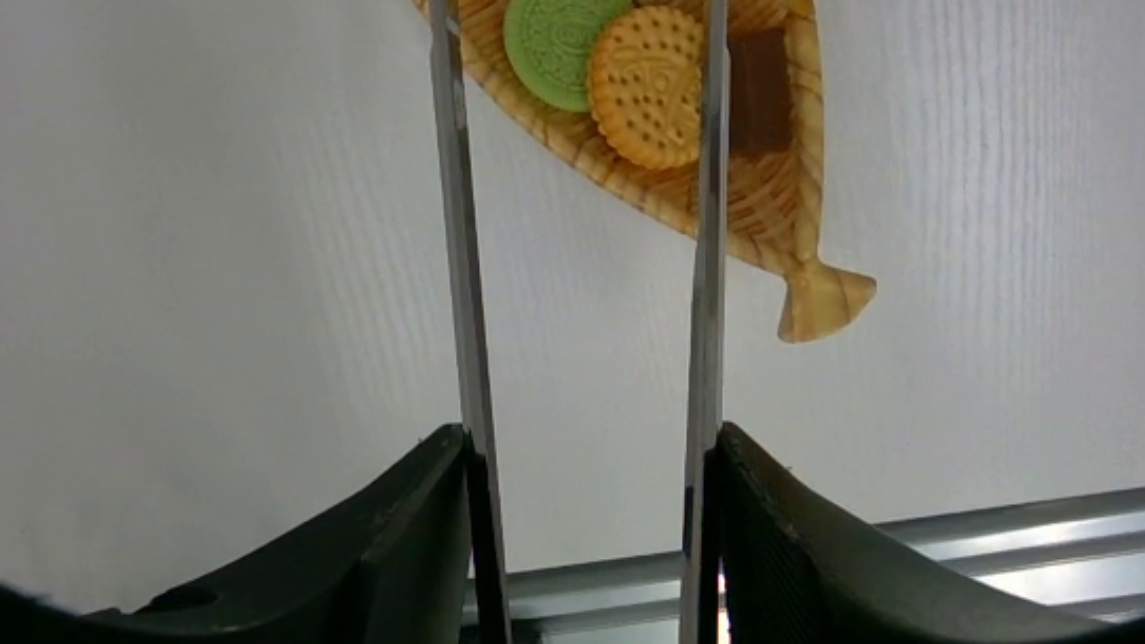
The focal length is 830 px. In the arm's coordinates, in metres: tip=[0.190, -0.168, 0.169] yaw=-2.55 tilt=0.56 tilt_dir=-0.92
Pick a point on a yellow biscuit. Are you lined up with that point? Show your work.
Yellow biscuit: pixel (645, 55)
Going straight down, the gripper lands at: (609, 257)
Offset right in the image ≈ 0.012 m
Offset up in the image ≈ 0.069 m
Image right, in the arm's axes = (cos(yaw), sin(yaw)) = (cos(-2.55), sin(-2.55)) = (-0.830, -0.558)
Image up, in the arm's axes = (-sin(yaw), cos(yaw)) = (0.558, -0.830)
Move = offset right * image right + offset up * image up = 0.012 * (-0.830, -0.558) + 0.069 * (0.558, -0.830) = (0.029, -0.064) m
Target = tip + move = (0.190, -0.168) + (0.029, -0.064) = (0.219, -0.232) m
Length of the move = sqrt(0.029^2 + (-0.064)^2) = 0.070 m
Lined up (within 0.02 m)? 0.070 >= 0.02, so no
